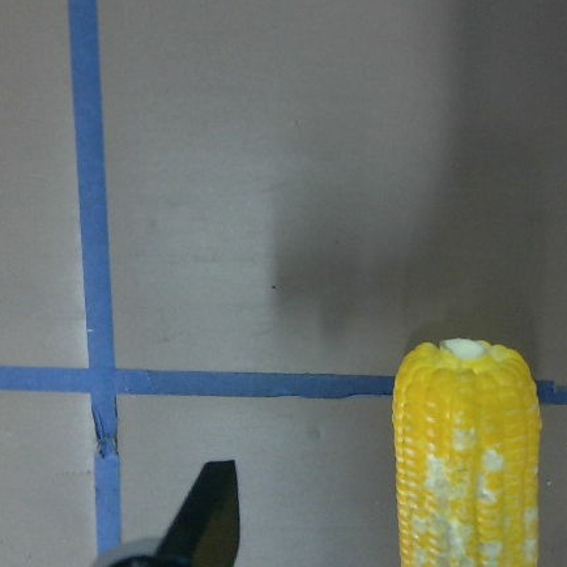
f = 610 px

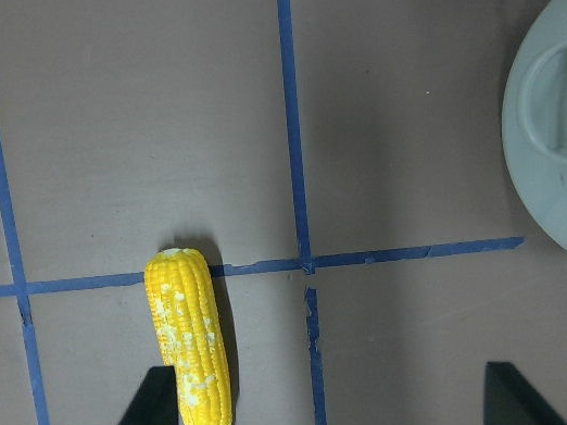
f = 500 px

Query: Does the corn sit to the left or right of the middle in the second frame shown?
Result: Left
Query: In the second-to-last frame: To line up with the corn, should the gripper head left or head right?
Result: Right
